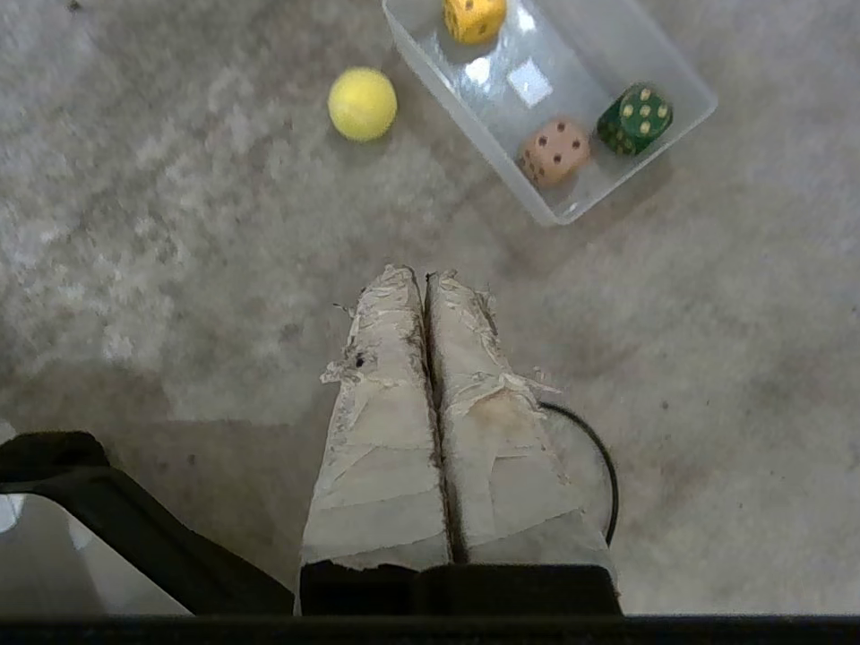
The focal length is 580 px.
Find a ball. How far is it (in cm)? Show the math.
Pixel: (363, 97)
Edge pixels: (362, 67), (362, 141)
Size in the image = 141 - 67 = 74 px
Physical size: about 6.7 cm
Distance = focal length * physical size / size in the image = 580 * 6.7 / 74 = 52.5 cm
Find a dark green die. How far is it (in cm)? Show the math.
Pixel: (633, 122)
Edge pixels: (615, 101), (654, 139)
Size in the image = sqrt((654 - 615)^2 + (139 - 101)^2) = 54 px
Physical size: about 5.0 cm
Distance = focal length * physical size / size in the image = 580 * 5.0 / 54 = 53.7 cm
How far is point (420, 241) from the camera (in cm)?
58.8
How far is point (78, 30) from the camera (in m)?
0.615
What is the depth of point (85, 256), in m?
0.607
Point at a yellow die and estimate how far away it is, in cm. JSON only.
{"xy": [478, 28], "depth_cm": 55.6}
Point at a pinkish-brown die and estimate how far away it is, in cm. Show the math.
Pixel: (554, 150)
Edge pixels: (537, 130), (571, 173)
Size in the image = sqrt((571 - 537)^2 + (173 - 130)^2) = 55 px
Physical size: about 5.1 cm
Distance = focal length * physical size / size in the image = 580 * 5.1 / 55 = 53.8 cm
